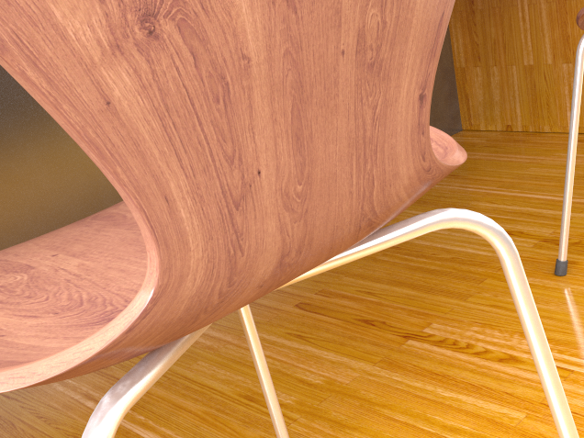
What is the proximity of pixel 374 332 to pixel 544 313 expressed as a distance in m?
0.23

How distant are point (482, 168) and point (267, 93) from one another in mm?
1521

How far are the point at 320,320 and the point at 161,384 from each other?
10.0 inches

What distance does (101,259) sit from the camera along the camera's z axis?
506 mm

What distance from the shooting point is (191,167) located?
323 mm

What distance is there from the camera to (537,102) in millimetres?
1961

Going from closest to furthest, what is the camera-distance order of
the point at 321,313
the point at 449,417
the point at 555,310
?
the point at 449,417
the point at 555,310
the point at 321,313

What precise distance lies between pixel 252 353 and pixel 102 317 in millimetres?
381

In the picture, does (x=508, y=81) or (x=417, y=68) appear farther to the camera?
(x=508, y=81)

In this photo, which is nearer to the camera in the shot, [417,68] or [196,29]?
[196,29]

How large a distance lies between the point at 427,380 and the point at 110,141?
0.78 m

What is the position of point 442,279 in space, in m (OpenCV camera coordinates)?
(0.23, 0.09, 1.28)

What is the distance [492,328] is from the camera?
1.10 m

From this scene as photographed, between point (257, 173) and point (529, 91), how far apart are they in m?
1.75

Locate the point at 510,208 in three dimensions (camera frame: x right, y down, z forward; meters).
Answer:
(0.41, -0.02, 1.52)

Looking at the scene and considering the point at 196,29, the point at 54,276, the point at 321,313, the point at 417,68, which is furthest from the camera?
the point at 321,313

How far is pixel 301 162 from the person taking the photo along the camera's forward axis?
365 mm

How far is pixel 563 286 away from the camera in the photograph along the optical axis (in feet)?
3.88

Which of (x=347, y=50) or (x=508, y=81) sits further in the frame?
(x=508, y=81)

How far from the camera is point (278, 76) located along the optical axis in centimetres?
34

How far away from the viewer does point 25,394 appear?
117cm

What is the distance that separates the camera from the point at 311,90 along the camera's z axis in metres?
0.36

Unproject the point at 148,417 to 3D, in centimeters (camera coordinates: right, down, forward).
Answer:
(-18, 25, 105)
